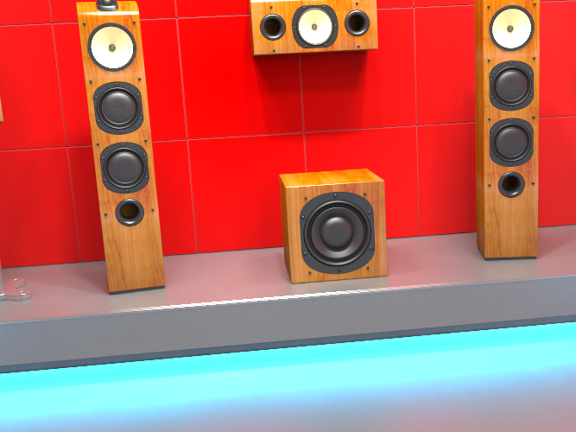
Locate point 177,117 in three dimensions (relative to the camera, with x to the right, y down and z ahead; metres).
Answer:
(-0.47, -0.41, 3.27)

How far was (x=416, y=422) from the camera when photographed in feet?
7.19

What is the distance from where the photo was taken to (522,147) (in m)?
2.85

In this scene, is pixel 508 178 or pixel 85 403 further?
pixel 508 178

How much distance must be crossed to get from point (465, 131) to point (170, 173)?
1.30 meters

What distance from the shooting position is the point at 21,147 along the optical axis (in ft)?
10.6

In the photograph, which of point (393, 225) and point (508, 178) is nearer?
point (508, 178)

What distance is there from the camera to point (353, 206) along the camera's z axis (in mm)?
2760

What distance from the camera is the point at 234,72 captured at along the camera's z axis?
3255 mm

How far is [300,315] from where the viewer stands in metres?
2.65

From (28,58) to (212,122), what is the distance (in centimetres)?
78

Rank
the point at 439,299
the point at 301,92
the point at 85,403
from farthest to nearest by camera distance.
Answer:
1. the point at 301,92
2. the point at 439,299
3. the point at 85,403

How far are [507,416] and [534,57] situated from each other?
1.33m

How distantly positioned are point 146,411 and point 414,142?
1.68 meters

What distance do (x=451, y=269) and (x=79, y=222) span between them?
159cm

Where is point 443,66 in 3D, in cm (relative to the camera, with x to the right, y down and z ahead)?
(68, -65, 331)

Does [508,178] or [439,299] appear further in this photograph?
[508,178]

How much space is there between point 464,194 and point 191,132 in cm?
124

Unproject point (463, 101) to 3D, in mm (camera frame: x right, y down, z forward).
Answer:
(771, -503, 3349)

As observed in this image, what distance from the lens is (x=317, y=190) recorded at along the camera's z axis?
2748 millimetres

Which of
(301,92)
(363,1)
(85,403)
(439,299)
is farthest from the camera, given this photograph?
(301,92)

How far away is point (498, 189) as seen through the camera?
3.12 m

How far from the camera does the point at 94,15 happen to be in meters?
2.64
